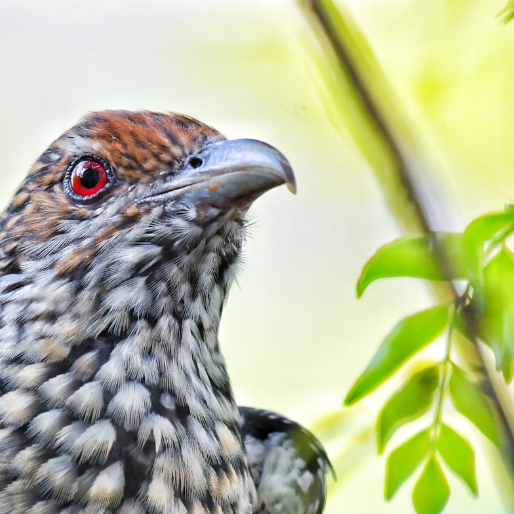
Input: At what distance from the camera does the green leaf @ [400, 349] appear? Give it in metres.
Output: That's 0.250 metres.
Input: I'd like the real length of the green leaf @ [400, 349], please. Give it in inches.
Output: 1.3 inches or so.
